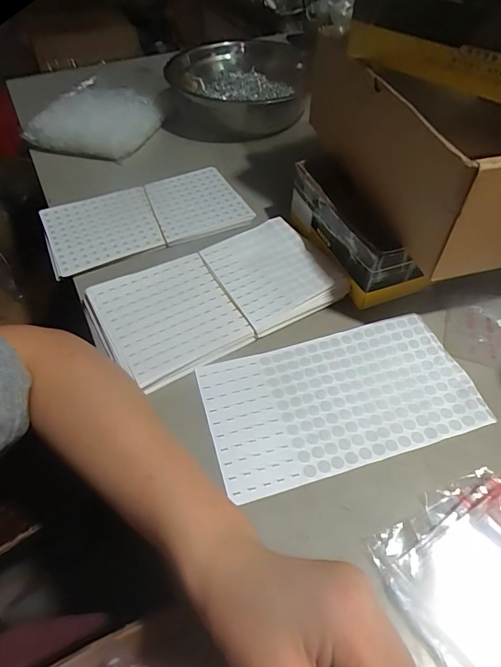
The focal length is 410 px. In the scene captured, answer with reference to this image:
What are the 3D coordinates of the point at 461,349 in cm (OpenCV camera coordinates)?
(20.1, 1.5, 39.4)

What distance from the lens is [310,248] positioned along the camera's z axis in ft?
1.51

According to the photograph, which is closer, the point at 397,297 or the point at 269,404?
the point at 269,404

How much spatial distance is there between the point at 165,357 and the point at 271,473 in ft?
0.45

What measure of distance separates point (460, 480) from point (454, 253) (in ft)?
0.57

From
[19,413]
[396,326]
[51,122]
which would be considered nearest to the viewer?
[19,413]

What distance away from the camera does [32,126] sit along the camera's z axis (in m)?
0.72

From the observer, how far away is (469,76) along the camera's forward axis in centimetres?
32.8

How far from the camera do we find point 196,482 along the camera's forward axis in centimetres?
27.6

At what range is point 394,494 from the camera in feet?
1.00

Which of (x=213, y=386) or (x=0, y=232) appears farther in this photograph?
(x=0, y=232)

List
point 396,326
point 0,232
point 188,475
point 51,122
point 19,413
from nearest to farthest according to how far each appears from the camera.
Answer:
1. point 188,475
2. point 19,413
3. point 396,326
4. point 51,122
5. point 0,232

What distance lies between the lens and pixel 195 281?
43.6 cm

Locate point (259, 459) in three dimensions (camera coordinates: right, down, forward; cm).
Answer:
(0.7, 10.0, 32.7)

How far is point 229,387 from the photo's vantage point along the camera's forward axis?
0.37 metres

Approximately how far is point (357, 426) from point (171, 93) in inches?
28.22

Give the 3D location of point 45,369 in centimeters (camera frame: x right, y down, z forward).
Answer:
(-15.8, 2.7, 31.7)

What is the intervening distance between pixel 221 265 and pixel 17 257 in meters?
1.15

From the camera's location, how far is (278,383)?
373 millimetres

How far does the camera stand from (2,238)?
1310 millimetres

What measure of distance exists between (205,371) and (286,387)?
0.08 m

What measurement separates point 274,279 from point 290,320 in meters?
0.05

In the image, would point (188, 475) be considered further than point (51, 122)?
No
